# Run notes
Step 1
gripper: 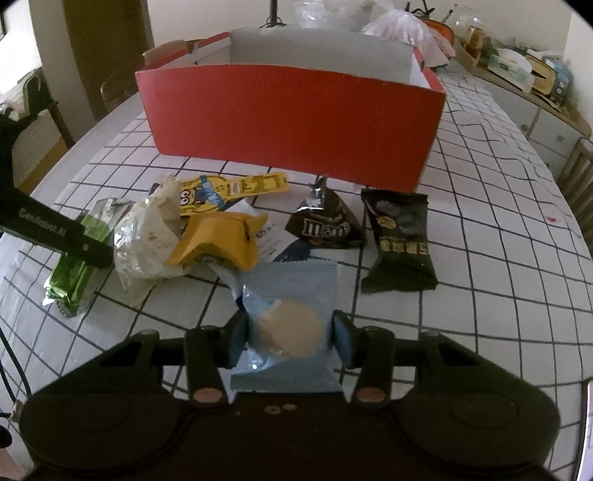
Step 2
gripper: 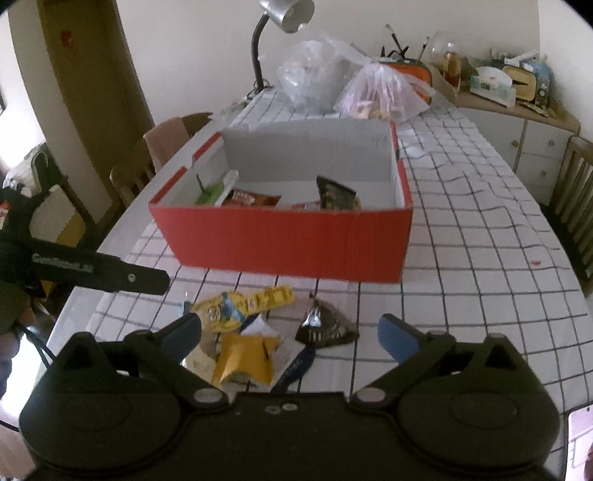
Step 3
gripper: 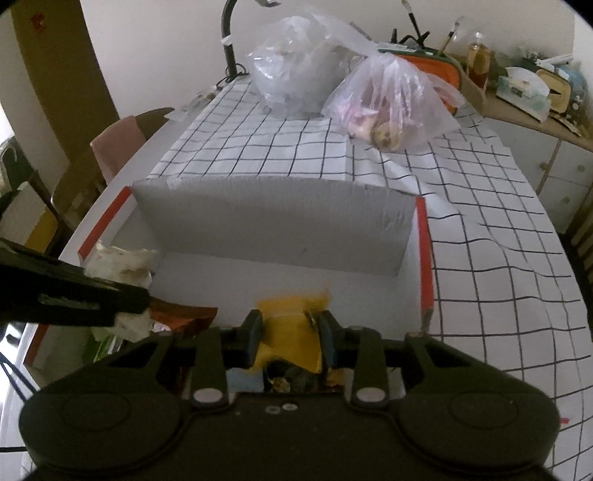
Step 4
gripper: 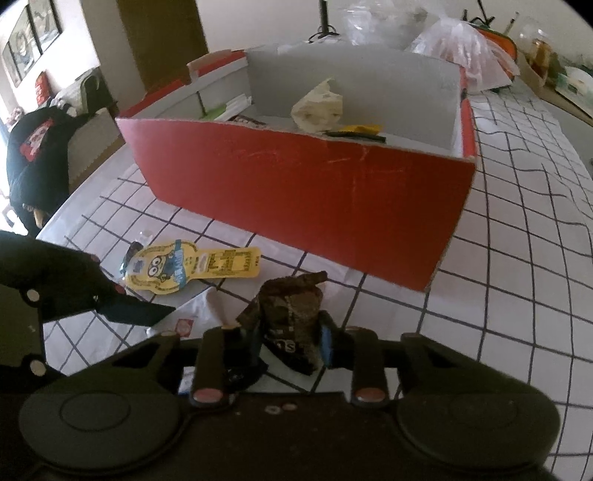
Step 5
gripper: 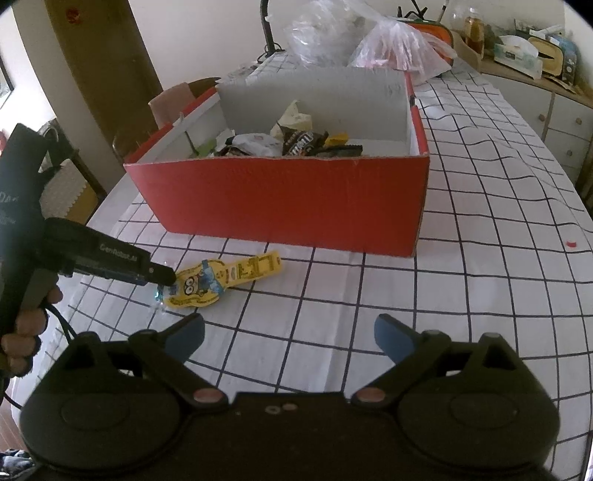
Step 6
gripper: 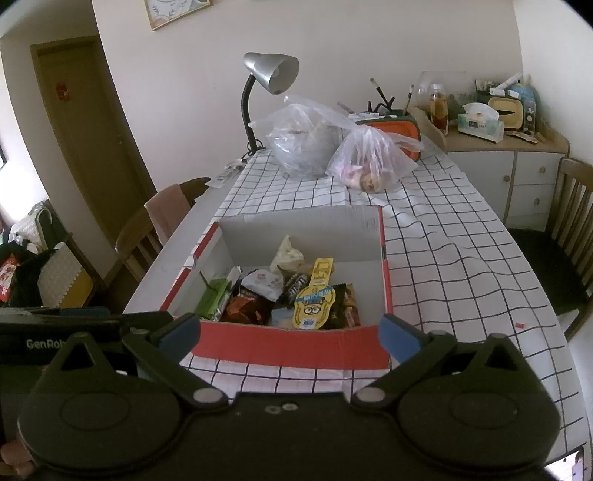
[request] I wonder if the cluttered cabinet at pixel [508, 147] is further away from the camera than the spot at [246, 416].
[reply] Yes
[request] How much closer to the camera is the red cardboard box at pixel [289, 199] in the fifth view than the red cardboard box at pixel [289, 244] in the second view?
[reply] 0.06 metres
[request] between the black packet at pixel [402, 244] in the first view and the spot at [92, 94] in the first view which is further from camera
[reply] The spot at [92, 94] in the first view
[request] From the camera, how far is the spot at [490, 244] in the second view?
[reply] 0.30 metres
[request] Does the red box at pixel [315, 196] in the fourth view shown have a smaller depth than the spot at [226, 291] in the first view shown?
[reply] Yes
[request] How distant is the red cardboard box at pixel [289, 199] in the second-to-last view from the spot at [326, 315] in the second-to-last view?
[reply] 0.10 metres
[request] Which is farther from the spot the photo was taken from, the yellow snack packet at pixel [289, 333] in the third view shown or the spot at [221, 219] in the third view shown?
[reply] The spot at [221, 219] in the third view shown
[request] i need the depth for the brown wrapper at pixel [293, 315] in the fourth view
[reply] 0.13 metres
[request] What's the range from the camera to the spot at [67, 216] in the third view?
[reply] 0.54 metres
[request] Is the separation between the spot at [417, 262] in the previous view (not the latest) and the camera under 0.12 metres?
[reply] No
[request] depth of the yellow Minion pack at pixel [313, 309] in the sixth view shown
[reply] 0.33 metres
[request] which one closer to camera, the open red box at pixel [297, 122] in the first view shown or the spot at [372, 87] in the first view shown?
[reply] The spot at [372, 87] in the first view shown
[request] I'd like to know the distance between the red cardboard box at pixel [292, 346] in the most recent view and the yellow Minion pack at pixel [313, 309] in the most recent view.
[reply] 0.06 metres
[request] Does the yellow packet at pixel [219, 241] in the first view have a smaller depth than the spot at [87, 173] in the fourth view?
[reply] Yes
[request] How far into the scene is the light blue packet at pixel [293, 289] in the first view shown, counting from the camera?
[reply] 0.14 metres
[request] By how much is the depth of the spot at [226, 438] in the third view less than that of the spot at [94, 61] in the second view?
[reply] 1.41 metres
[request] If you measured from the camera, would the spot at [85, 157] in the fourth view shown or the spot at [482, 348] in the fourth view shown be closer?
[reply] The spot at [482, 348] in the fourth view shown
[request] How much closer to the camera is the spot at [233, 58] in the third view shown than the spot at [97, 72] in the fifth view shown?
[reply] 0.81 metres
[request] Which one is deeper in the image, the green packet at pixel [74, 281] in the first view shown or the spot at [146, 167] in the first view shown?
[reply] The spot at [146, 167] in the first view shown
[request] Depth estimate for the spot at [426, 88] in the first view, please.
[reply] 0.15 metres
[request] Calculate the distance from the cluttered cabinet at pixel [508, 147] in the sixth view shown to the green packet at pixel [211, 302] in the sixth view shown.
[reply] 0.99 metres
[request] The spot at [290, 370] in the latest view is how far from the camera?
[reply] 0.34 metres
